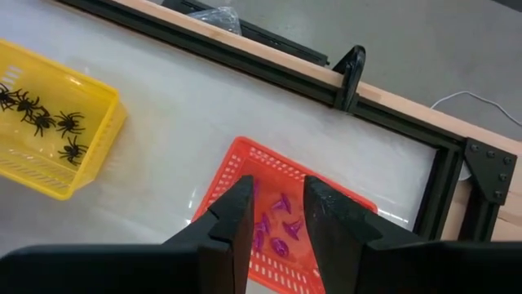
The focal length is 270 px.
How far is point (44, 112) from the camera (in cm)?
29.5
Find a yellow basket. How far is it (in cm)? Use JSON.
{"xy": [35, 164], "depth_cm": 27.5}
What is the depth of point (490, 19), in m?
1.219
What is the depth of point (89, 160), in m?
0.247
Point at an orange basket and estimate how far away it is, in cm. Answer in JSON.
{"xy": [287, 273], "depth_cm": 27.9}
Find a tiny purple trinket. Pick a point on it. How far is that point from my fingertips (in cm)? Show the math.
Where the fingertips would meet: at (285, 191), depth ≈ 10.9 cm
Tiny purple trinket: at (280, 246), depth ≈ 29.7 cm
Forward = object depth − fingertip depth = 29.7 − 10.9 = 18.8 cm
Right of the fingertips ≈ 1.3 cm
Down from the fingertips ≈ 9.4 cm
Distance = √(forward² + right² + down²) = √(18.8² + 1.3² + 9.4²) = 21.1 cm
